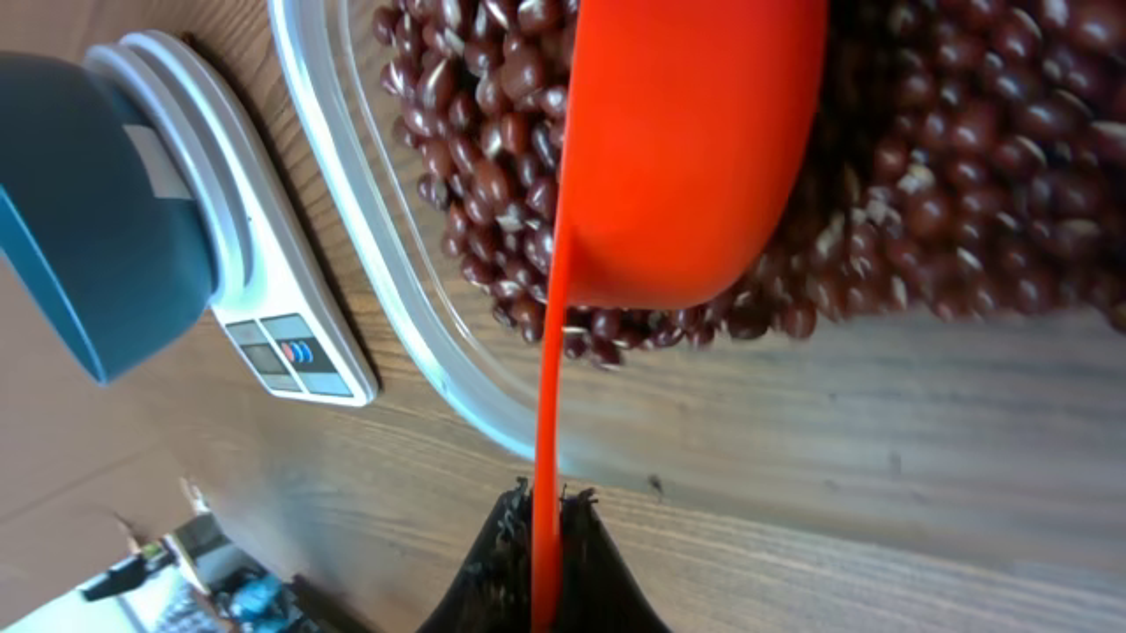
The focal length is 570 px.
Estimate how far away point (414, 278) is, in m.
0.121
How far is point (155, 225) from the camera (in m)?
0.255
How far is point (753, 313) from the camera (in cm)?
10.9
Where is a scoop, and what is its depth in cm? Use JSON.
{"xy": [694, 76], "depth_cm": 8.0}
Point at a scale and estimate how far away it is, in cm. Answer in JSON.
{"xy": [275, 308], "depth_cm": 31.4}
